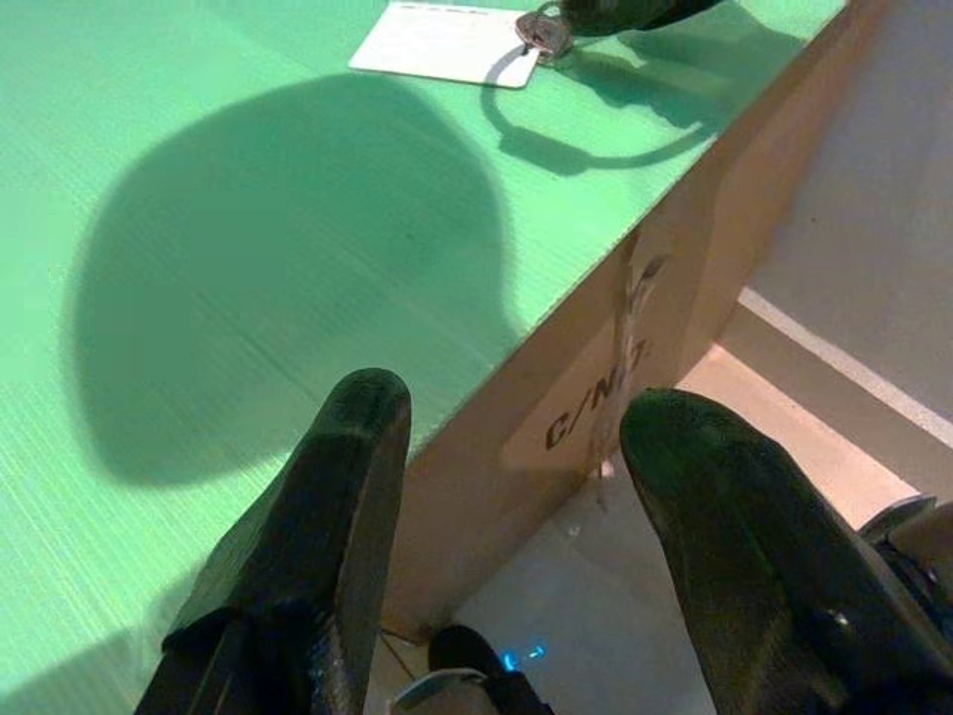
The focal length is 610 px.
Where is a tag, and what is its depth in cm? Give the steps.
Pixel: (457, 43)
Edges: (372, 32), (537, 52)
Size in the image = sqrt((537 - 372)**2 + (52 - 32)**2) = 166 px
Actual size ~ 7.3 cm
Distance = focal length * actual size / size in the image = 610 * 7.3 / 166 = 26.8 cm
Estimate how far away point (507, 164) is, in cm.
22.1
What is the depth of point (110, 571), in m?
0.16
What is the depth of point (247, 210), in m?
0.22
